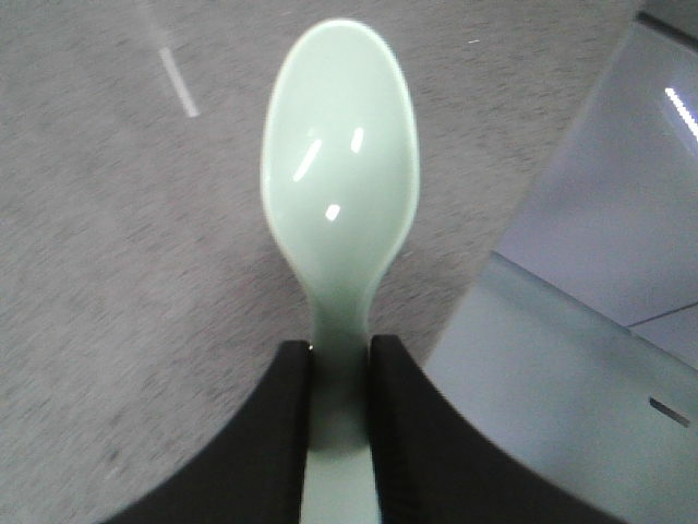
Query: Range to the spot at pixel (x=169, y=116)?
Result: 458 millimetres
Query: Please tell me the depth of the spot at pixel (x=340, y=377) as seen from the camera.
Result: 115 millimetres
Query: Give me the depth of the spot at pixel (x=519, y=284).
Result: 1228 millimetres
Query: Roughly how far is the spot at pixel (x=425, y=301) from the spot at pixel (x=340, y=377) in the actual scene?
Result: 296 millimetres
Query: For this image, determine the depth of the spot at pixel (x=259, y=427).
Result: 81 millimetres
Query: in the picture how much farther away the spot at pixel (x=425, y=301) is than the spot at pixel (x=272, y=112)
Result: 253 millimetres
